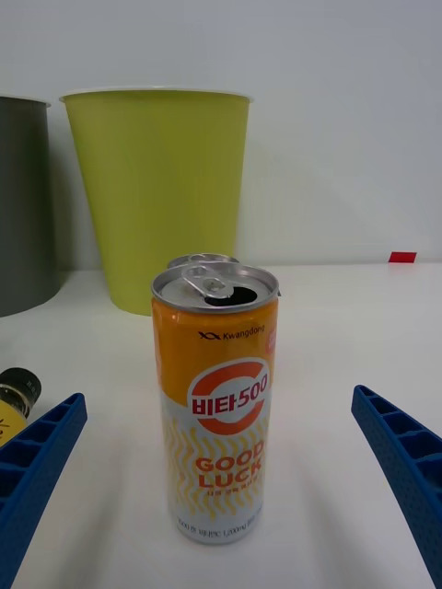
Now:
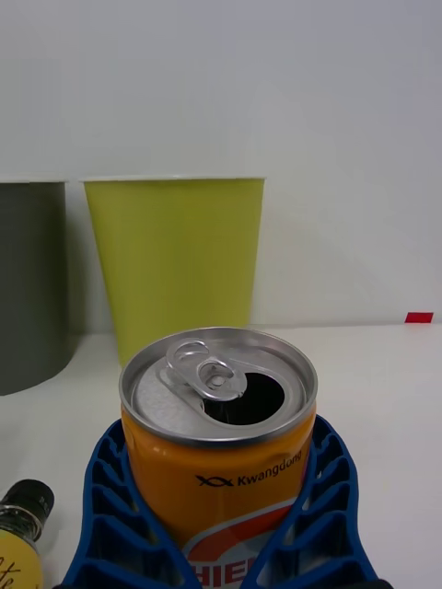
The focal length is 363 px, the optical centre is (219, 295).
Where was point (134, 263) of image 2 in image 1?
[118, 182]
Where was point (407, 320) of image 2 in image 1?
[390, 260]
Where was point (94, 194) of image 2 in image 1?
[75, 110]
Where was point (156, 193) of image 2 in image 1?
[137, 105]
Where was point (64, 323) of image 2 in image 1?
[51, 252]
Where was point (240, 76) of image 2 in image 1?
out of view
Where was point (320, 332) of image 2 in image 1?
[305, 269]
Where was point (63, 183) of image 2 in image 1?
[44, 105]
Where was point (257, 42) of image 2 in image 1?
out of view
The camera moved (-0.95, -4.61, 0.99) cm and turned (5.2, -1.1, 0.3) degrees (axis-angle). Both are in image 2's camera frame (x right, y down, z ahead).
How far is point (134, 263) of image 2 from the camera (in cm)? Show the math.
Match in image 1: (118, 182)
Lens distortion: small
With the camera's turn undone = (118, 182) rotated by (-5.2, 1.1, -0.3) degrees = (127, 218)
Parallax in y = 218 - 263 = -45 px
Pixels from centre = 218 - 295 = -77 px
Depth = (focal length · move down - pixels from centre · move ahead) / parallax = (363 · (-4.61) - (-77) · 0.99) / (-45) = (-1673.43 - (-76.23)) / (-45) = -1597.2 / (-45) = 35.5 cm
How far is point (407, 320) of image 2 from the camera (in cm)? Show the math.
Match in image 1: (390, 260)
Lens distortion: small
With the camera's turn undone = (390, 260) rotated by (-5.2, 1.1, -0.3) degrees = (398, 292)
Parallax in y = 292 - 320 = -28 px
Pixels from centre = 292 - 295 = -3 px
Depth = (focal length · move down - pixels from centre · move ahead) / parallax = (363 · (-4.61) - (-3) · 0.99) / (-28) = (-1673.43 - (-2.97)) / (-28) = -1670.46 / (-28) = 59.7 cm
